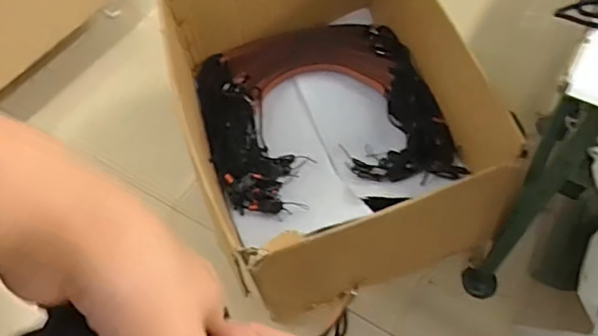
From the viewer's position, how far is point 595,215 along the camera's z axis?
1204mm

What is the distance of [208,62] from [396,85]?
0.466 m

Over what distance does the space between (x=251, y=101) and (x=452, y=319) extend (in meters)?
0.697

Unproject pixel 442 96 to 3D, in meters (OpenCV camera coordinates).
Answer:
(0.314, -0.157, 1.210)

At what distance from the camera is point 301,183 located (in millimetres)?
1209

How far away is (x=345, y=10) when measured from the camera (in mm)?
1359

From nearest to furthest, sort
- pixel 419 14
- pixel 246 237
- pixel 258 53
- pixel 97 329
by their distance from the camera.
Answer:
1. pixel 97 329
2. pixel 246 237
3. pixel 419 14
4. pixel 258 53

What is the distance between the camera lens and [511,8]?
164.9 cm

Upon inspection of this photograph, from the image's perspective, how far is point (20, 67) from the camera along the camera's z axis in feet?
5.144

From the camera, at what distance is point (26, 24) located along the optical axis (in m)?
1.520

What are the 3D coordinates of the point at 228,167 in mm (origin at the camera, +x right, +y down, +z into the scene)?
(-155, -1, 1224)

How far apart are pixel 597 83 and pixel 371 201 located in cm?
60.1

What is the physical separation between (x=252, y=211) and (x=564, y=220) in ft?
2.319

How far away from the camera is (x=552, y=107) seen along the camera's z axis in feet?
4.867

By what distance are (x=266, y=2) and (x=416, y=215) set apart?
2.129ft

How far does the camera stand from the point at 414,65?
1268mm

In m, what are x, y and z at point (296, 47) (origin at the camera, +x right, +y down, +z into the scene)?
(-0.007, -0.292, 1.346)

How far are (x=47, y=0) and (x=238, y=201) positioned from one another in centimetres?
85.6

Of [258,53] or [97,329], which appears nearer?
[97,329]

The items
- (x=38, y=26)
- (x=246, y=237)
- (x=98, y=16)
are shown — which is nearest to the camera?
(x=246, y=237)

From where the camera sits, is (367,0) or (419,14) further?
(367,0)

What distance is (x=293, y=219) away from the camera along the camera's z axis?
1121 mm

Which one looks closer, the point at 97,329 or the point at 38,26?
the point at 97,329
